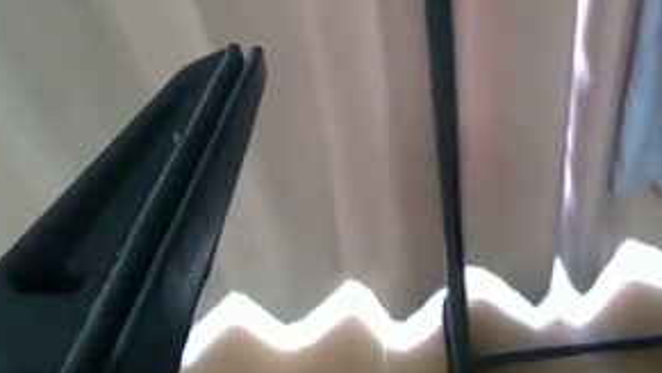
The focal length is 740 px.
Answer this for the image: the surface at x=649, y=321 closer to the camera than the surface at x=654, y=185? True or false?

false

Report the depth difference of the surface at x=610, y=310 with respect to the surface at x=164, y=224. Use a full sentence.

Along the optical axis, the surface at x=610, y=310 is offset behind the surface at x=164, y=224 by 40.8 inches.

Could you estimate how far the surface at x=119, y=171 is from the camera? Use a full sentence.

From the lens, the surface at x=119, y=171 is about 4.9 inches away.

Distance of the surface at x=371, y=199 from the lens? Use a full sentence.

The z-distance from the camera to the surface at x=371, y=199 is 42.2 inches.

